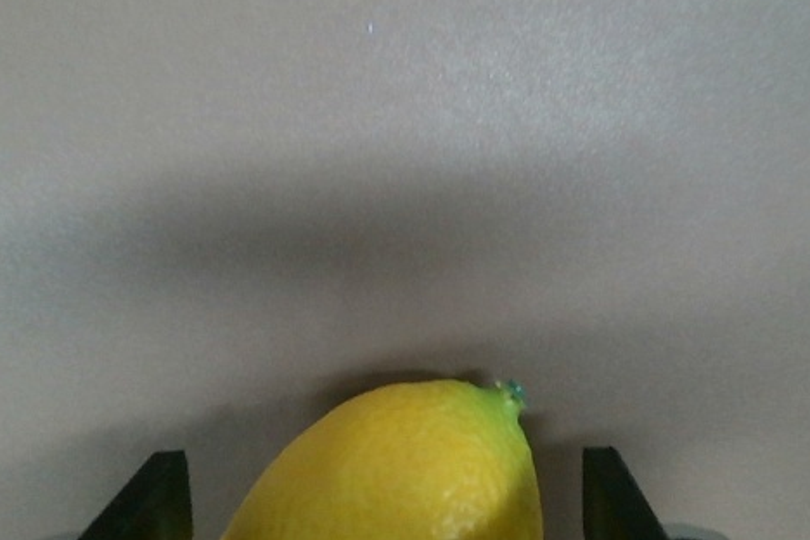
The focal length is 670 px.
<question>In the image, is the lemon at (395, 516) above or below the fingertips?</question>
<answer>In the image, the lemon at (395, 516) is below the fingertips.</answer>
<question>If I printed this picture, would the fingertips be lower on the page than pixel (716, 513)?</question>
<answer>No.</answer>
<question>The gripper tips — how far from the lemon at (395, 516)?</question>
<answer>Around 0.034 meters to the lemon at (395, 516).</answer>
